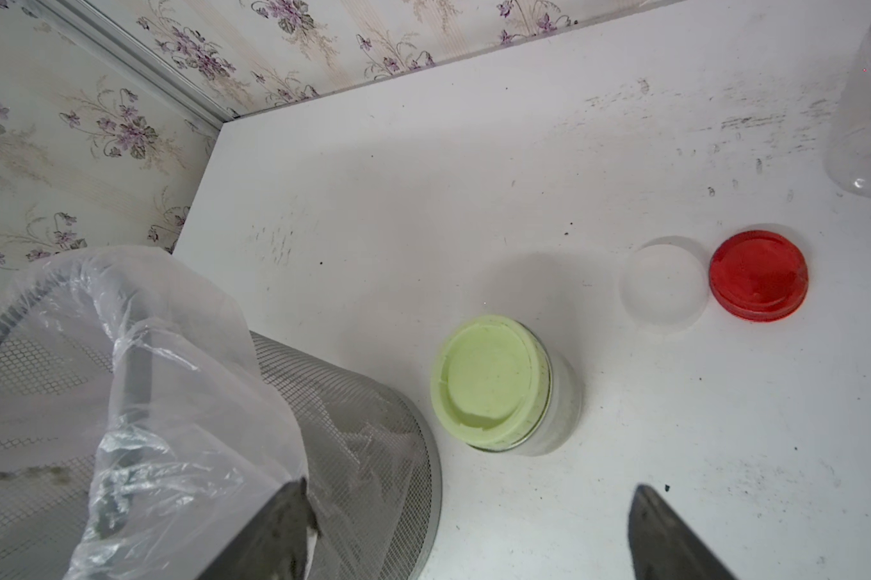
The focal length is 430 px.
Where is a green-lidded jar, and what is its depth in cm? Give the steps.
Pixel: (504, 392)
Opposite edges: (462, 440), (543, 346)
Size in the image = sqrt((543 - 462)**2 + (440 - 346)**2) = 124 px
Physical size ~ 7.5 cm
Depth = focal length * physical size / size in the image = 430 * 7.5 / 124 = 26.0 cm
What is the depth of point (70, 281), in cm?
24.3
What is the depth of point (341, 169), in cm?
60.5
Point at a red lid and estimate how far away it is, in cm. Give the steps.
Pixel: (756, 273)
Opposite edges: (758, 230), (758, 321)
Size in the image = 321 - 230 = 91 px
Physical size ~ 6.6 cm
Depth = focal length * physical size / size in the image = 430 * 6.6 / 91 = 31.2 cm
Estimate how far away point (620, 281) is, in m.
0.370
